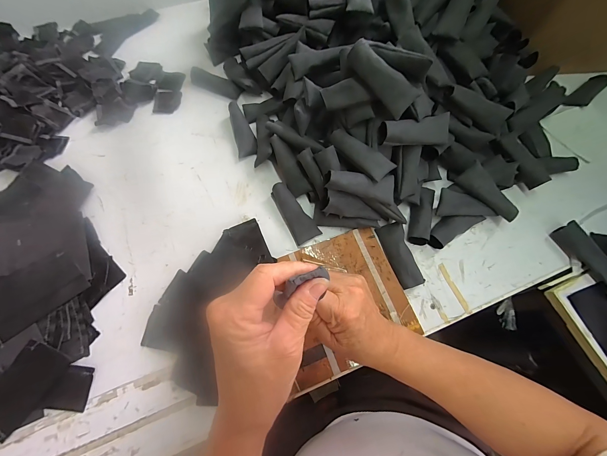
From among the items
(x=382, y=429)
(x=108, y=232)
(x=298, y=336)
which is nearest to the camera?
(x=298, y=336)

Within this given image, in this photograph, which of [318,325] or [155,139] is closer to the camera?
[318,325]

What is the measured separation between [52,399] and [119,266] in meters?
0.18

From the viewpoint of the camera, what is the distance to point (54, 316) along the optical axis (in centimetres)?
35.7

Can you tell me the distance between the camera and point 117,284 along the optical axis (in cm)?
39.4

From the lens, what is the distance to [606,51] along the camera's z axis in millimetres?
629

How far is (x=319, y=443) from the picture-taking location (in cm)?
33.6

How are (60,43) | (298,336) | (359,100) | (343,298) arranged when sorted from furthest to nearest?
(60,43)
(359,100)
(343,298)
(298,336)

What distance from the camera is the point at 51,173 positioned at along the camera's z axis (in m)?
0.45

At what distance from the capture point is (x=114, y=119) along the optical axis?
1.658ft

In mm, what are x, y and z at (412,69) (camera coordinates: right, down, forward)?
(143, -208, 346)

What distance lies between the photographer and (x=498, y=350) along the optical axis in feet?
2.39

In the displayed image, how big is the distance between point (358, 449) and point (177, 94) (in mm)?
656

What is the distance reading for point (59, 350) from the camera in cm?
34.2

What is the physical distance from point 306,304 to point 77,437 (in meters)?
0.38

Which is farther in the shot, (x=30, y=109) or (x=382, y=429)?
(x=30, y=109)

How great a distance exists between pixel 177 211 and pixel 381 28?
1.499ft

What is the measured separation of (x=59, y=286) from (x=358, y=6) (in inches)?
24.07

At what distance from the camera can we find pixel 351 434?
32.8 cm

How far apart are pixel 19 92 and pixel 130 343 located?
1.694 feet

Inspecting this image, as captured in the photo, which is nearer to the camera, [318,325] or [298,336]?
[298,336]

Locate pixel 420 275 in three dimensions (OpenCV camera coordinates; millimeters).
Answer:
(176, 71, 397)

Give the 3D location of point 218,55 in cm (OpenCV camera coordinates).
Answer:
(-17.8, -36.1, 55.3)
